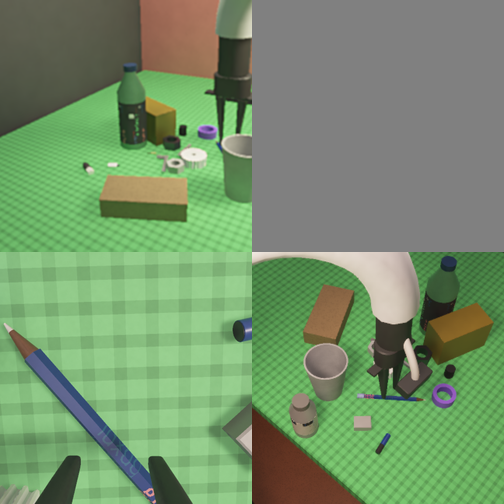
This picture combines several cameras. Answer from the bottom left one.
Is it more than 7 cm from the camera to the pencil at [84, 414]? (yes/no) Yes.
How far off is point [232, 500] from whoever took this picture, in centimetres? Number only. 12.7
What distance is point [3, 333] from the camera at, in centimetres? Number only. 10.8
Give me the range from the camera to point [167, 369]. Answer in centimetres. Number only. 11.5
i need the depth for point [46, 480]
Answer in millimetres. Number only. 119
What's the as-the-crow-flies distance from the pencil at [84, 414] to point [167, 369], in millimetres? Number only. 47
